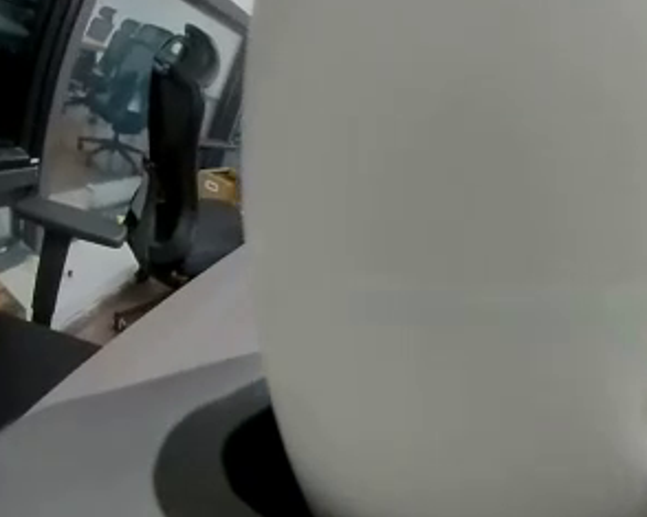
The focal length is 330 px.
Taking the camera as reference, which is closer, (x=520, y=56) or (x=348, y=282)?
(x=520, y=56)

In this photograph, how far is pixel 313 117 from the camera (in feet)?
0.181

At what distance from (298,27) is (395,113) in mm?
26

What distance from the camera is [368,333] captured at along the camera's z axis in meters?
0.059

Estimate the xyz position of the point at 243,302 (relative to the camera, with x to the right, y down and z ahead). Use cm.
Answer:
(-11.5, 6.3, 52.4)

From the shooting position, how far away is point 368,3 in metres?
0.045

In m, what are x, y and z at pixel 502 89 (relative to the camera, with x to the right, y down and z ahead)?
(0.023, -0.024, 0.037)

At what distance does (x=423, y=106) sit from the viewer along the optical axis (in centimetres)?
4.4

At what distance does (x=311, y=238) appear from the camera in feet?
0.203

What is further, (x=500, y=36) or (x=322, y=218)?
(x=322, y=218)

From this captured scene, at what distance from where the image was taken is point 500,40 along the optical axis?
35 millimetres

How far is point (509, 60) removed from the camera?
0.036 meters

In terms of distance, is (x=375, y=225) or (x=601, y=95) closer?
(x=601, y=95)

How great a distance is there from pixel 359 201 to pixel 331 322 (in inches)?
0.89

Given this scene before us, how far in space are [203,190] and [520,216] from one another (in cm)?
254.8

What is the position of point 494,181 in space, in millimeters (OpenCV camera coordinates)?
(23, -10, 42)

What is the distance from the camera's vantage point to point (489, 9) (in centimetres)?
3.5

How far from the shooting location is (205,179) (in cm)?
245.9

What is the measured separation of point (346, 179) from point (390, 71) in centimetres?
1.9

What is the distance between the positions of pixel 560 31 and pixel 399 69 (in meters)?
0.025
